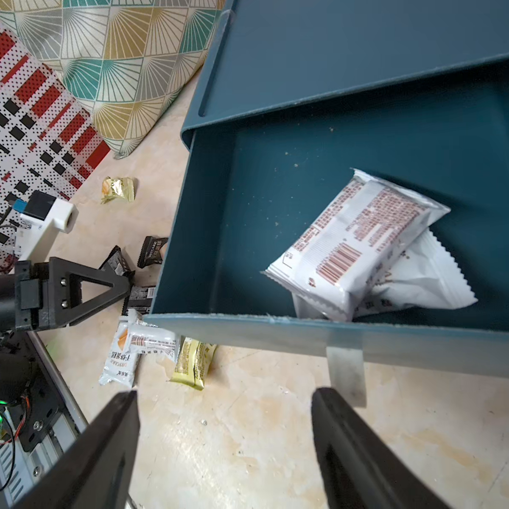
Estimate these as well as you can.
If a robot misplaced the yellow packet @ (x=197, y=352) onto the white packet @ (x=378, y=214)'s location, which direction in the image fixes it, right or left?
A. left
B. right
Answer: A
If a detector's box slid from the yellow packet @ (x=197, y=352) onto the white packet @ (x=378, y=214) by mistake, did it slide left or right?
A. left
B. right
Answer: B
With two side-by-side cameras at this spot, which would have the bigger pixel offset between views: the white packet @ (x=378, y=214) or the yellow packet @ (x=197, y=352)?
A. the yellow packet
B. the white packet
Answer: B
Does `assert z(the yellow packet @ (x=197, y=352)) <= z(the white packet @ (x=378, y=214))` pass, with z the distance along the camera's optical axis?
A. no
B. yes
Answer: A
